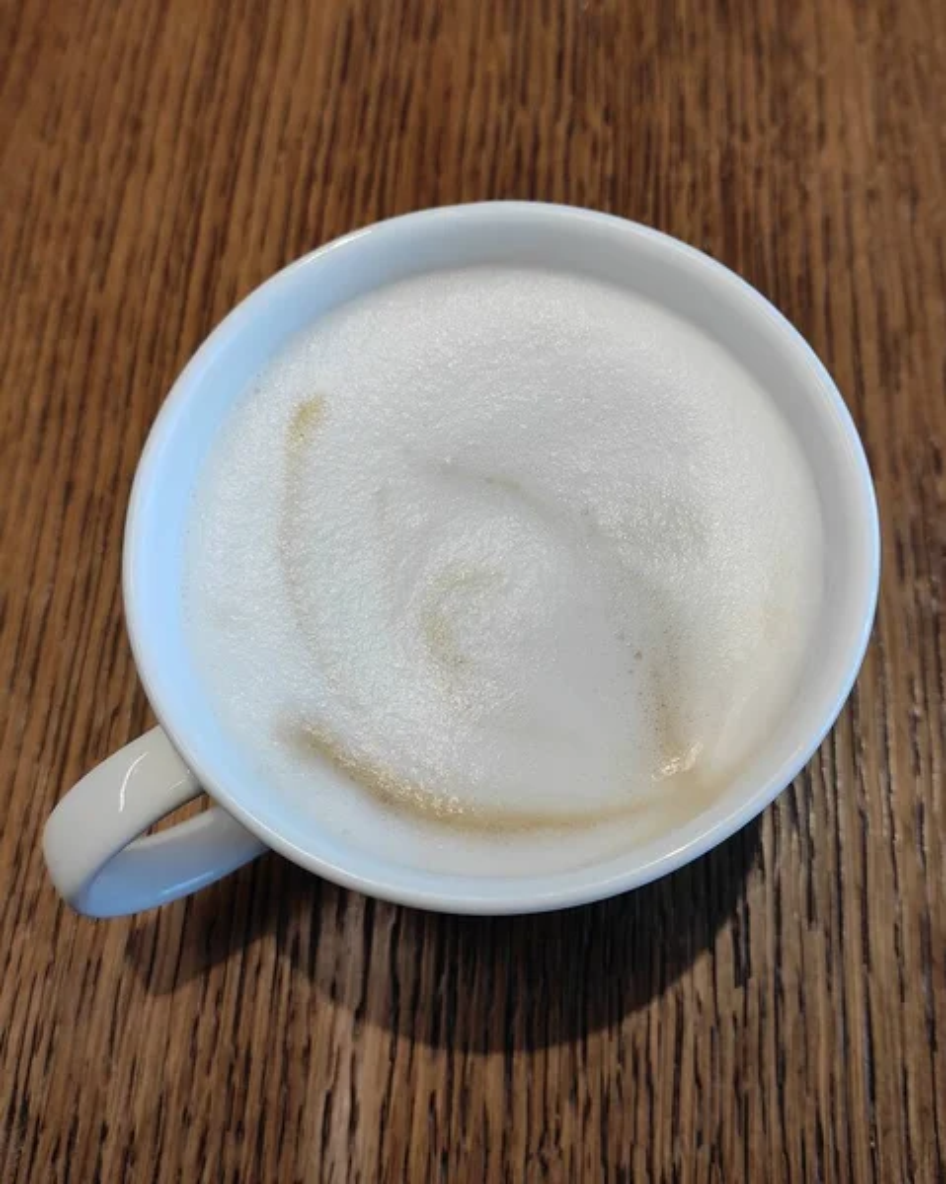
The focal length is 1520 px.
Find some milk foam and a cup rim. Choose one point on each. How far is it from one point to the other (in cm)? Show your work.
Milk foam: pixel (504, 565), depth ≈ 22.7 cm
Cup rim: pixel (544, 883), depth ≈ 19.6 cm
Difference across the image ≈ 4.2 cm
Depth difference = 22.7 - 19.6 = 3.1 cm
Straight-line distance = sqrt(difference across the image^2 + depth difference^2) = sqrt(4.2^2 + 3.1^2) = 5.2 cm
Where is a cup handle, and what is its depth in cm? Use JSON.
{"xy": [117, 825], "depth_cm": 20.0}
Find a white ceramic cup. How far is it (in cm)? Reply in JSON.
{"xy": [157, 529], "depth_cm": 21.7}
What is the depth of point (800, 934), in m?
0.232
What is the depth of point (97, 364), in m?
0.270
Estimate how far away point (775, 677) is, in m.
0.214
